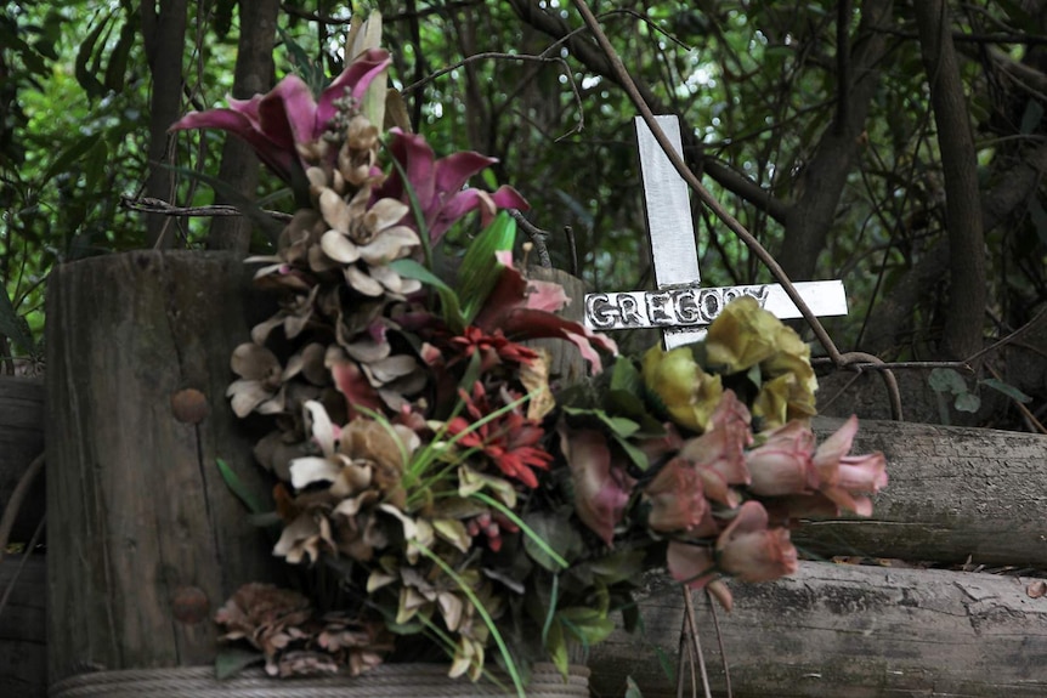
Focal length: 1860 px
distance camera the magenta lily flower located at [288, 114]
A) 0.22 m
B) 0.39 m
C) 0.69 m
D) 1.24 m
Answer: D
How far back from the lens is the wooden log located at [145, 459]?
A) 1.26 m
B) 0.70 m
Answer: A
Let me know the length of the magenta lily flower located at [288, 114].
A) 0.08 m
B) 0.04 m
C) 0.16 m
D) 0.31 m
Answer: C
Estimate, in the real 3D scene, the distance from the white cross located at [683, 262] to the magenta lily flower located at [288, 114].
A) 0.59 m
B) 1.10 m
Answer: A
